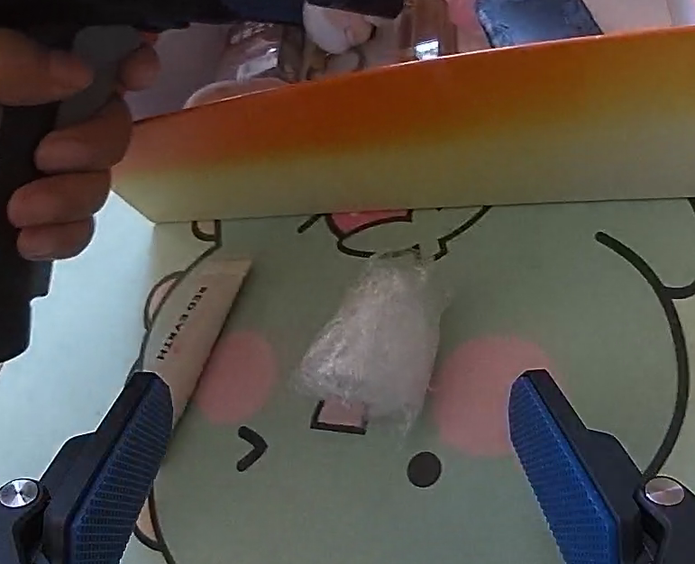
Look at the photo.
When you look at this photo, can you tell me which of the two, pixel column 152, row 282 or pixel column 400, row 551, is positioned farther away from the camera that took it? Reply in plain English. Answer: Of pixel column 152, row 282 and pixel column 400, row 551, the one farther from the camera is pixel column 152, row 282.
How far from the cream tube at column 194, row 315 is pixel column 360, row 161? Reply in plain English. Answer: The Euclidean distance from pixel column 360, row 161 to the cream tube at column 194, row 315 measures 0.090 meters.
Point to the box. Answer: column 432, row 128
At what distance from the camera does pixel column 388, row 81 appear? Reply in plain English. Answer: Relative to the camera, pixel column 388, row 81 sits at a depth of 0.132 meters.
